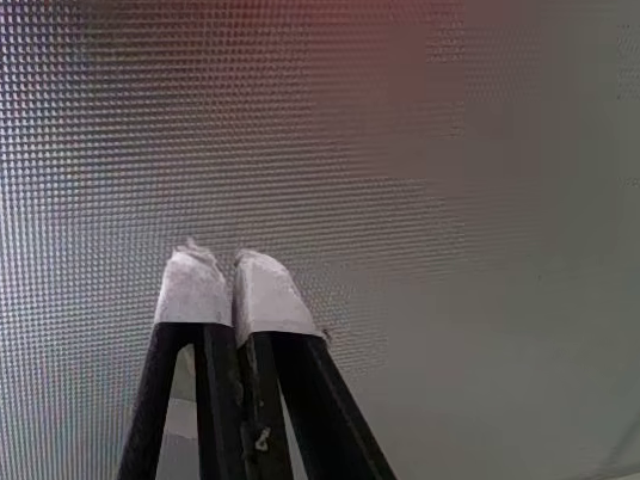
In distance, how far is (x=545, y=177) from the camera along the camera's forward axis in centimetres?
29.1

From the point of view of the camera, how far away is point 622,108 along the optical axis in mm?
285

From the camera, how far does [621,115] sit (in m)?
0.287

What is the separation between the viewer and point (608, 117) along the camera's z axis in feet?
0.937

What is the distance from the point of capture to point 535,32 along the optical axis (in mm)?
254
